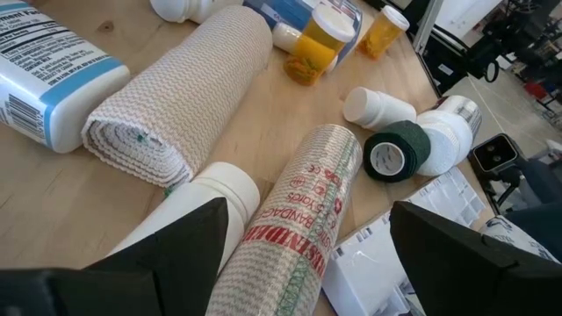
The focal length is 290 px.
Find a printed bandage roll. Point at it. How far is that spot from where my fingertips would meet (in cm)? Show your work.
Where the fingertips would meet: at (309, 210), depth ≈ 11.0 cm
Printed bandage roll: at (302, 219), depth ≈ 14.1 cm
Ahead = object depth − fingertip depth = 14.1 − 11.0 = 3.1 cm
Right of the fingertips ≈ -0.1 cm
Down from the fingertips ≈ 1.0 cm
Distance = √(ahead² + right² + down²) = √(3.1² + (-0.1)² + 1.0²) = 3.3 cm
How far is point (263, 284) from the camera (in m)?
0.118
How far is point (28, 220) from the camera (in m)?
0.123
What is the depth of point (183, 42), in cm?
19.3
